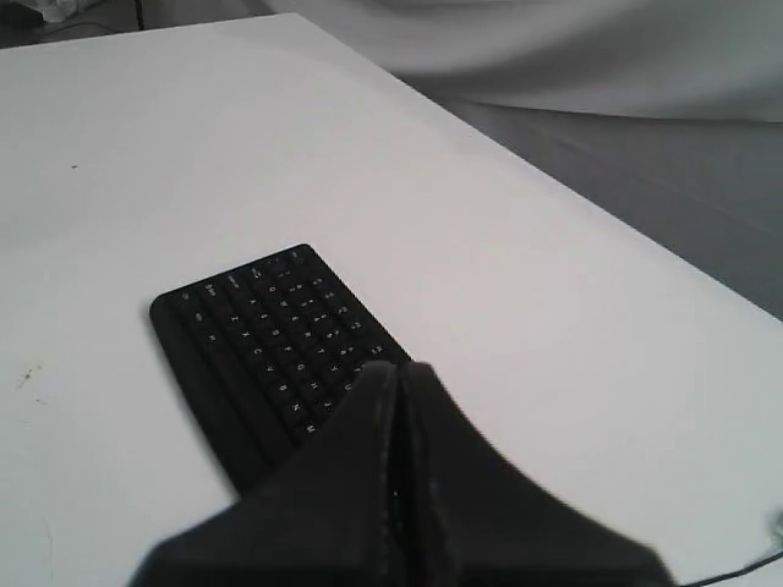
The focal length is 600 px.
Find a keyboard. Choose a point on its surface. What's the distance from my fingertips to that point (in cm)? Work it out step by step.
Where the fingertips would meet: at (398, 438), depth ≈ 12.0 cm
Keyboard: at (263, 328), depth ≈ 45.0 cm
Forward = object depth - fingertip depth = 45.0 - 12.0 = 33.0 cm
Right of the fingertips ≈ -9.6 cm
Down from the fingertips ≈ 1.1 cm
Total distance = √(forward² + right² + down²) = √(33.0² + (-9.6)² + 1.1²) = 34.4 cm
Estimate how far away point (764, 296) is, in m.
0.723
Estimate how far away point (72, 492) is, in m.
0.360
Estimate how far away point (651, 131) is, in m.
0.716
